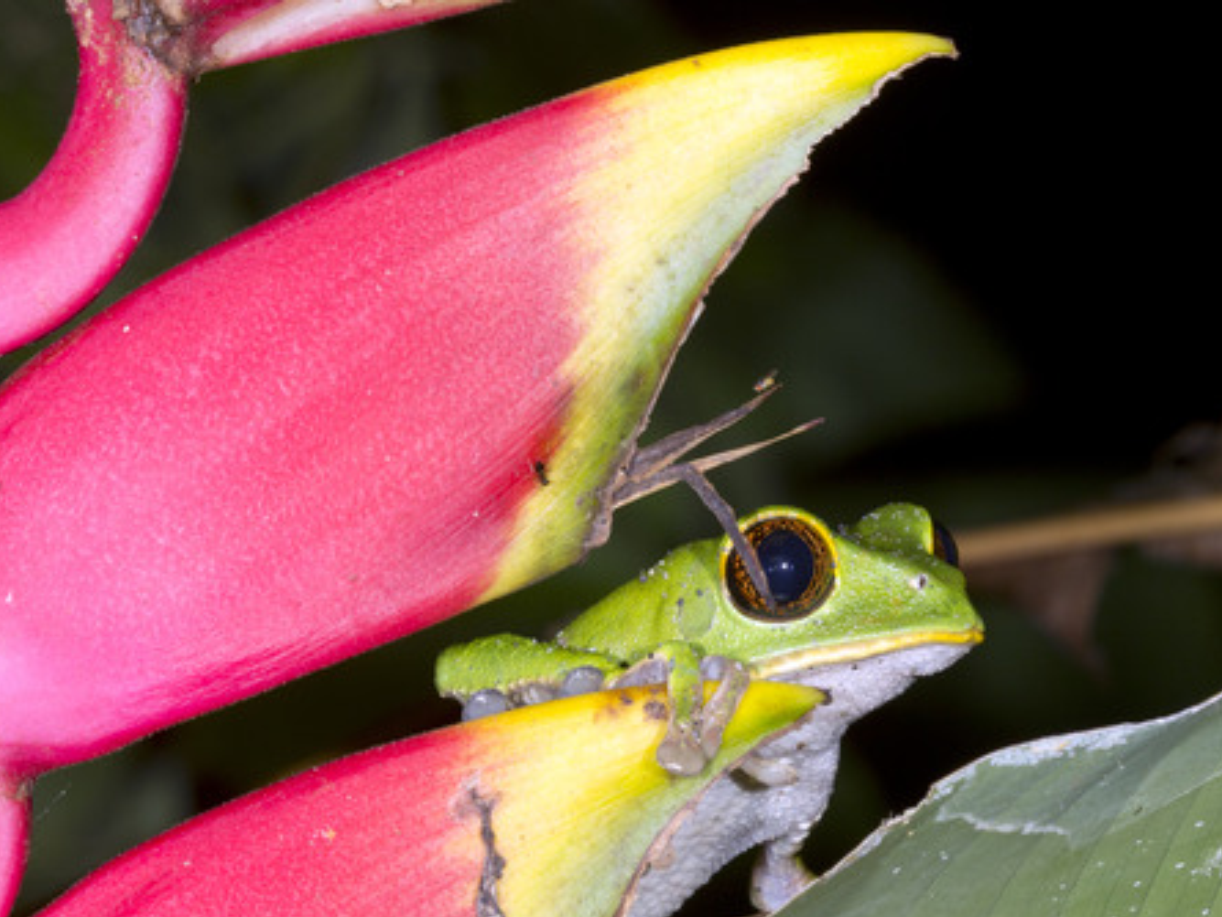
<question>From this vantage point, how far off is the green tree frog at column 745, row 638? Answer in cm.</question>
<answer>It's roughly 21.1 cm from the lens.</answer>
